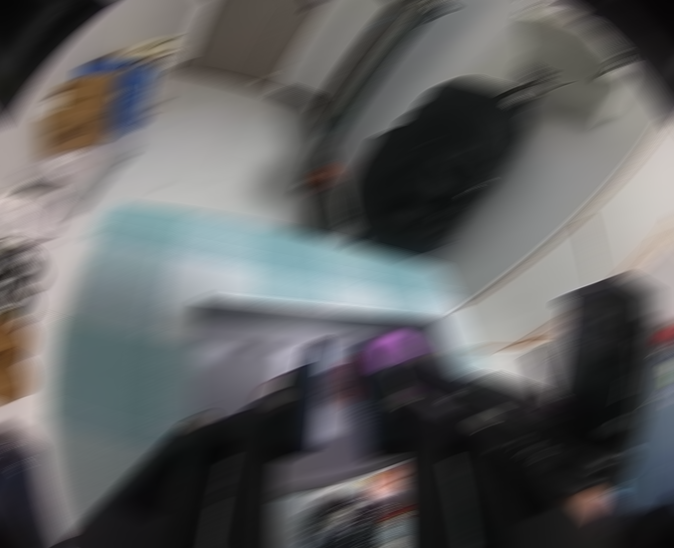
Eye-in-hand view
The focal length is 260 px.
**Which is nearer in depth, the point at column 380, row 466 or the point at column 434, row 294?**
The point at column 380, row 466 is nearer.

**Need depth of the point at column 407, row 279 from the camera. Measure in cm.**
Looks like 33.0 cm.

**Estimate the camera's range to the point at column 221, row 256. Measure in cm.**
Roughly 20.8 cm from the viewpoint.

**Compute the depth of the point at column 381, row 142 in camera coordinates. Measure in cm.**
The point at column 381, row 142 sits about 55.0 cm away.

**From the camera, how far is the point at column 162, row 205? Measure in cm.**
Roughly 67.6 cm.

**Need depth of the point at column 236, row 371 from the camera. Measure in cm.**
16.3 cm from the camera.

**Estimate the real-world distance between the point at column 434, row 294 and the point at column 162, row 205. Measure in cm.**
About 82.7 cm.

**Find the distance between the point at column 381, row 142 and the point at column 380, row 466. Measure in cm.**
Straight line: 62.8 cm.

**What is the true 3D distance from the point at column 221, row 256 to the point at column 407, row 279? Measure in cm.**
They're about 22.8 cm apart.

